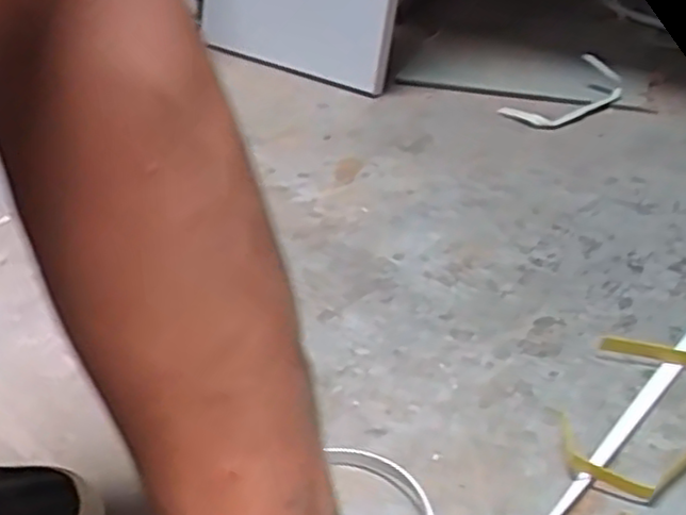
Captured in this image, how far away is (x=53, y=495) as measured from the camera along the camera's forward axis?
1.312 feet

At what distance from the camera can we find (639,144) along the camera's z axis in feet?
2.732

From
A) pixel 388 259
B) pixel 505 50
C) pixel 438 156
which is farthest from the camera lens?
pixel 505 50

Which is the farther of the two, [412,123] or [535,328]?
[412,123]

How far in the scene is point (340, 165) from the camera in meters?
0.779

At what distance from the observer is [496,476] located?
1.443 feet

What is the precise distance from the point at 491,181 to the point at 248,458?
57.3 cm

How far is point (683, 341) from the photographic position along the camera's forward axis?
1.735 ft

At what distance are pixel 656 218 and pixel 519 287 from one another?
0.180 metres

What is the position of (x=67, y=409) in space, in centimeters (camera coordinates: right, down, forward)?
(-18.5, 10.2, 49.4)

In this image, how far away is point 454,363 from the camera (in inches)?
20.57

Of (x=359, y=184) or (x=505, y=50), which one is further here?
(x=505, y=50)

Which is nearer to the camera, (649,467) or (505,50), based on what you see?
(649,467)

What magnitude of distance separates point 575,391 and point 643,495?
0.098 m

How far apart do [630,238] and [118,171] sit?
21.77 inches

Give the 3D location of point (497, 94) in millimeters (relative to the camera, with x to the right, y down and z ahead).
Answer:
(196, -207, 927)

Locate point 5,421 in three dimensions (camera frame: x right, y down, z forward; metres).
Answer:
(-0.226, 0.110, 0.492)

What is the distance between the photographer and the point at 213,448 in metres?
0.209

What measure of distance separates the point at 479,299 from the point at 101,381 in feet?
1.314

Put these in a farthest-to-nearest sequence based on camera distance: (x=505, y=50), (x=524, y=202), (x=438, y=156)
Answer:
(x=505, y=50)
(x=438, y=156)
(x=524, y=202)

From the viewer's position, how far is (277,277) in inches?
8.80

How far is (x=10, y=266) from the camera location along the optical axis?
64.8 cm

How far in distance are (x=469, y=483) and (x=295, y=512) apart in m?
0.245
